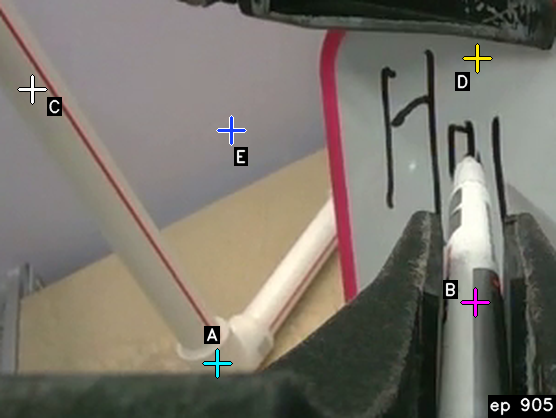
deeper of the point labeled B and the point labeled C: The point labeled C.
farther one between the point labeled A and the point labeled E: The point labeled E.
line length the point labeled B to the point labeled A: 41 cm.
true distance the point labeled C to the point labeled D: 25 cm.
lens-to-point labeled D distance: 22 cm.
